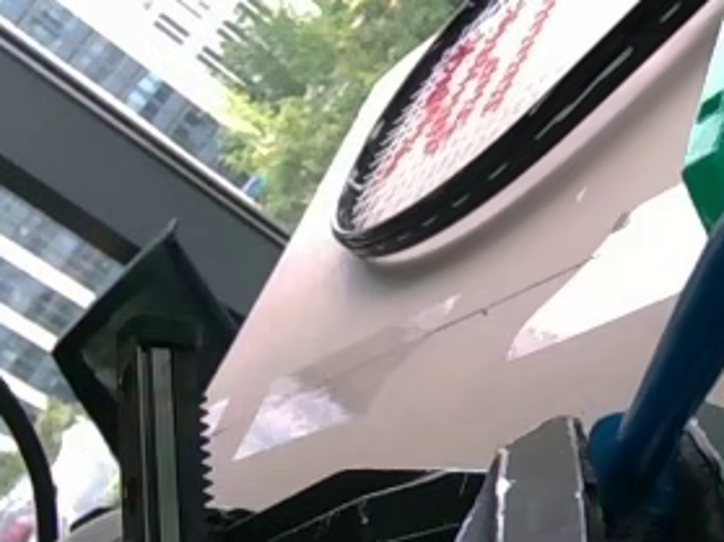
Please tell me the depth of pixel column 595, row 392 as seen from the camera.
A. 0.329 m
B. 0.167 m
A

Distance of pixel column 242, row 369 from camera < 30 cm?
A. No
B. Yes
A

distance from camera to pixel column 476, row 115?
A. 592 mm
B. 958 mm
A

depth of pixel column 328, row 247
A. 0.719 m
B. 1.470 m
A

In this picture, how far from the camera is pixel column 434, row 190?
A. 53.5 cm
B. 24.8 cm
A

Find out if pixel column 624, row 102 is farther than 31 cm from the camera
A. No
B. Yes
B

